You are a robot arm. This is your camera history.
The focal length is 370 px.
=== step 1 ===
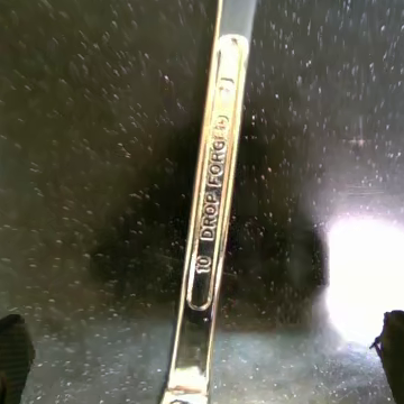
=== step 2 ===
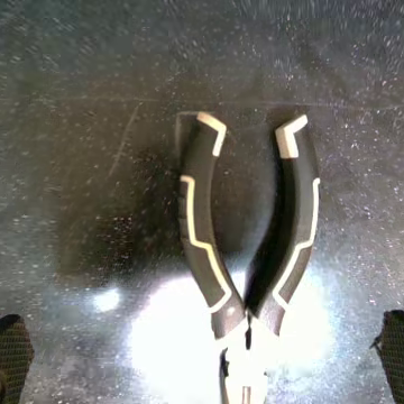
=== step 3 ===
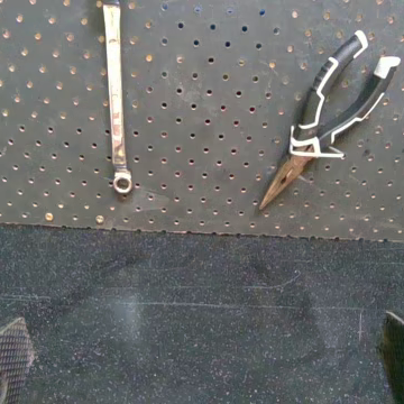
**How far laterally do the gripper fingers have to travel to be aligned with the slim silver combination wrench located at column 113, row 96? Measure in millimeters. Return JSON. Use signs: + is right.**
{"right_mm": -87}

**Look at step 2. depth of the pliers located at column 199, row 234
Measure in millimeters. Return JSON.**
{"value_mm": 145}

